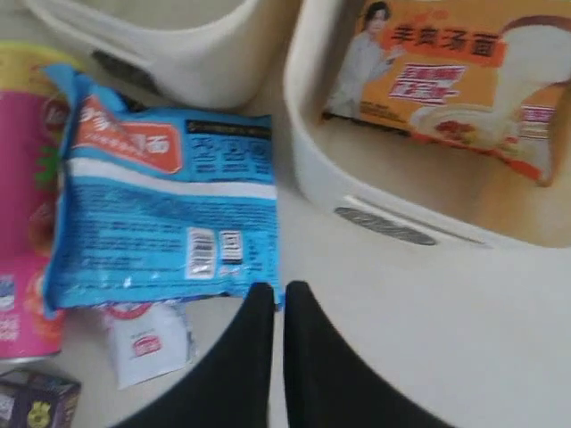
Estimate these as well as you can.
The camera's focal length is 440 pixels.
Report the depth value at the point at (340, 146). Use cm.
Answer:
~35.5 cm
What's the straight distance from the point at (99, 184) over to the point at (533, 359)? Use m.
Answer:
~0.319 m
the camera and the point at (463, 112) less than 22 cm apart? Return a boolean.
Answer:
false
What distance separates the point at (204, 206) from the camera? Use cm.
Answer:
~27.5 cm
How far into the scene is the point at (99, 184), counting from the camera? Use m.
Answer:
~0.248 m
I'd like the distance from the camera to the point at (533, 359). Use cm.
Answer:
~32.1 cm
